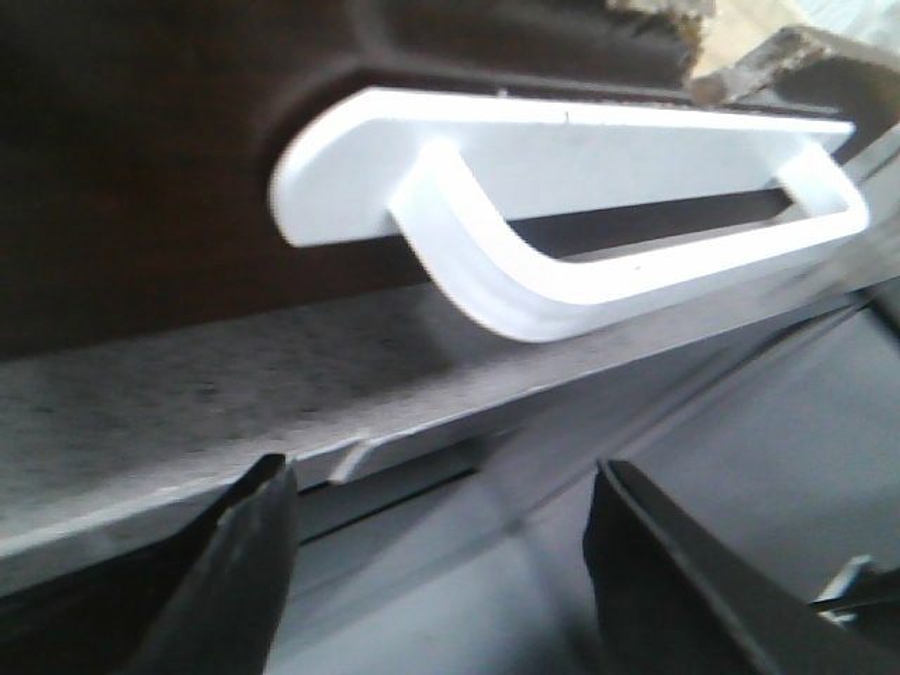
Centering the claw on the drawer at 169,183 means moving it three centimetres to the left and six centimetres up.
